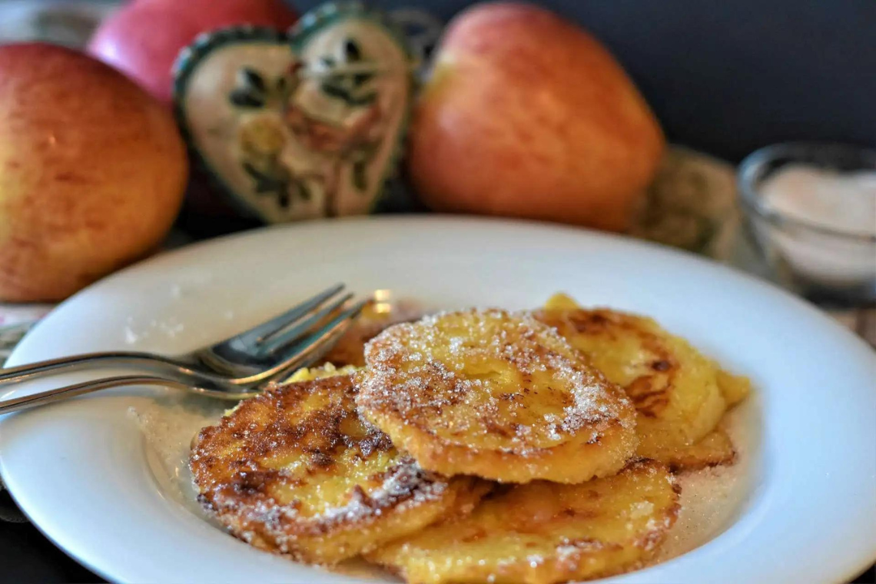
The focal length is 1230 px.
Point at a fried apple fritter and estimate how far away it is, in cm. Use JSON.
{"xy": [317, 476], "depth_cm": 28.4}
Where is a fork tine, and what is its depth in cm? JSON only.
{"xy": [285, 318], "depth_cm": 35.3}
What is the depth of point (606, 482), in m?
0.291
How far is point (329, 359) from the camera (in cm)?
34.7
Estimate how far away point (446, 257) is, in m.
0.392
